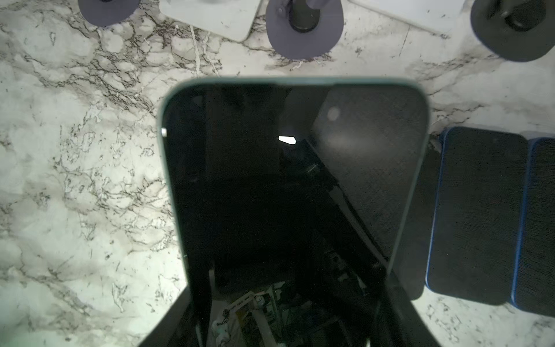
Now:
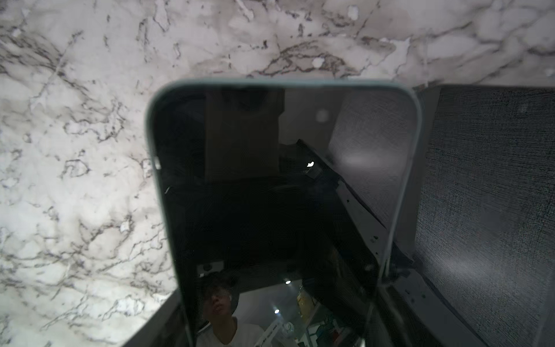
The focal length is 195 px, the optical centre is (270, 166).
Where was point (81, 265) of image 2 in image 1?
[139, 199]
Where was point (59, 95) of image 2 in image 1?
[148, 120]
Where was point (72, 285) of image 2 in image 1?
[132, 209]
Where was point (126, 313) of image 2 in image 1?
[155, 227]
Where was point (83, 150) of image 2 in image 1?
[152, 144]
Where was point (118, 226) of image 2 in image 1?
[160, 181]
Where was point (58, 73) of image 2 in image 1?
[149, 111]
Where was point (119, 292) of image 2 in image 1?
[154, 215]
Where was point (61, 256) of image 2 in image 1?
[130, 194]
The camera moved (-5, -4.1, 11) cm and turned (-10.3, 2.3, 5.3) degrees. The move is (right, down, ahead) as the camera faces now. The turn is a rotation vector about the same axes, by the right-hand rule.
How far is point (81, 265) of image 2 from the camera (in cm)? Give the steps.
In image 1: (139, 199)
Lens distortion: small
Corrected for the turn = (139, 199) rotated by (10.3, -2.3, -5.3) degrees = (132, 176)
Shift in y = 176 - 265 = -89 px
Pixels from centre = 176 - 166 = 10 px
Depth = (focal length * move down - pixels from centre * move ahead) / shift = (195 * (-4.1) - 10 * 11) / (-89) = (-799.5 - 110) / (-89) = -909.5 / (-89) = 10.2 cm
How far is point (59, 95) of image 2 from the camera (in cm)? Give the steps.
In image 1: (148, 120)
Lens distortion: small
Corrected for the turn = (148, 120) rotated by (10.3, -2.3, -5.3) degrees = (124, 92)
Shift in x = 124 - 59 = 65 px
Pixels from centre = 124 - 270 = -146 px
Depth = (focal length * move right - pixels from centre * move ahead) / shift = (195 * (-5) - (-146) * 11) / 65 = (-975 - (-1606)) / 65 = 631 / 65 = 9.7 cm
